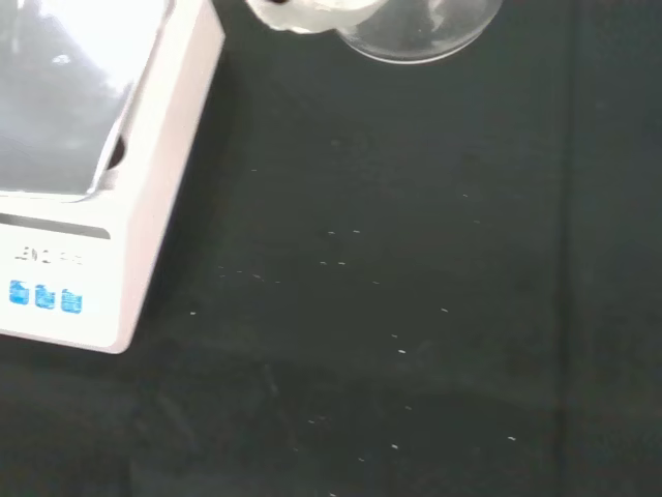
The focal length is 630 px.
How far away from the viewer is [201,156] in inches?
16.70

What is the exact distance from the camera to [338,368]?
14.30 inches

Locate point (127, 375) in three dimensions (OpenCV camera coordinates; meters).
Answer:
(-0.120, 0.073, 0.370)

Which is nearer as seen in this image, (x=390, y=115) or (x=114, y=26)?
(x=114, y=26)

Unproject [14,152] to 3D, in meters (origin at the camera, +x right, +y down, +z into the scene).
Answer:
(-0.175, -0.053, 0.350)

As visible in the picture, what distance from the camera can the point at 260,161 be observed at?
0.42 metres

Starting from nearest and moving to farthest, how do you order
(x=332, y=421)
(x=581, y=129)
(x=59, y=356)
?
(x=332, y=421) < (x=59, y=356) < (x=581, y=129)

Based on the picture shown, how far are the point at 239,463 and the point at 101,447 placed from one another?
0.08 meters

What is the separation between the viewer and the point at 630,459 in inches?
13.16

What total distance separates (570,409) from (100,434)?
0.26m

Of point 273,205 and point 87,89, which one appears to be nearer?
point 87,89

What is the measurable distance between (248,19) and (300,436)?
0.30m

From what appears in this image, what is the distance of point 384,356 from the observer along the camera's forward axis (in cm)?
36.4

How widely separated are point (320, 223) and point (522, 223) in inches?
4.94

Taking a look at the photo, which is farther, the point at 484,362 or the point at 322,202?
the point at 322,202

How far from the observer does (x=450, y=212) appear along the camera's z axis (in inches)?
15.61

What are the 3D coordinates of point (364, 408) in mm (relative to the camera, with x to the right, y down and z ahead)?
(17, 89, 354)

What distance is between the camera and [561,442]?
1.115 ft

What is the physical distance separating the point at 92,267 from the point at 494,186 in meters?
0.25

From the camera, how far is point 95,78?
1.206 feet

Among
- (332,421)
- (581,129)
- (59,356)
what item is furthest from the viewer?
(581,129)

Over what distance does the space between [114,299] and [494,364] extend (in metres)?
0.22

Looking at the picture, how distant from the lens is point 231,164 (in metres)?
0.42
